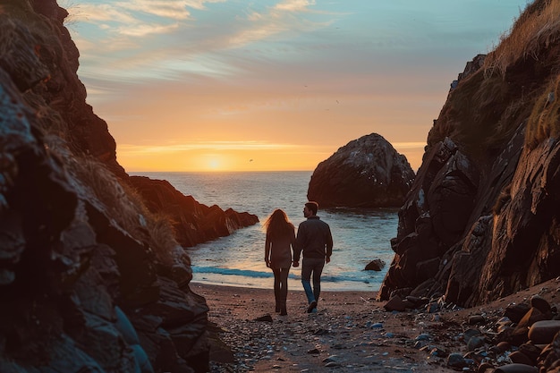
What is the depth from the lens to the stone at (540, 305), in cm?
853.1
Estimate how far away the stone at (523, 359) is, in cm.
754.7
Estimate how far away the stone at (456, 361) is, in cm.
806.2
